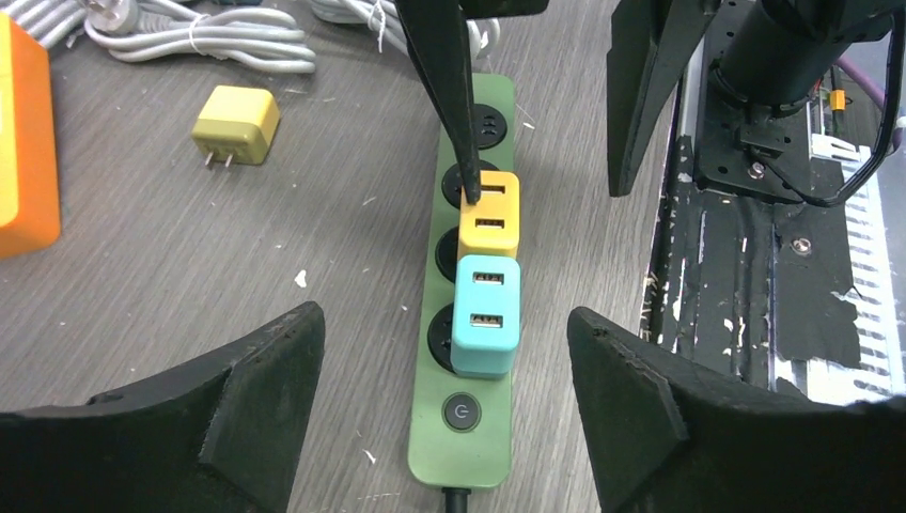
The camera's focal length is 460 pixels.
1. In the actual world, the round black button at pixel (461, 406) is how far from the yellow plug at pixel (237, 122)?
219 mm
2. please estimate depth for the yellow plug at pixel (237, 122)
286 mm
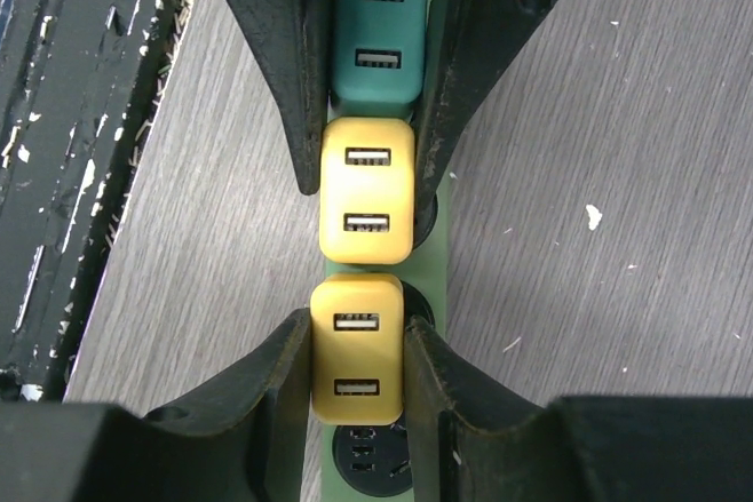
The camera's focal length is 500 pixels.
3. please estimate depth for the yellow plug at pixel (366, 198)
133 mm
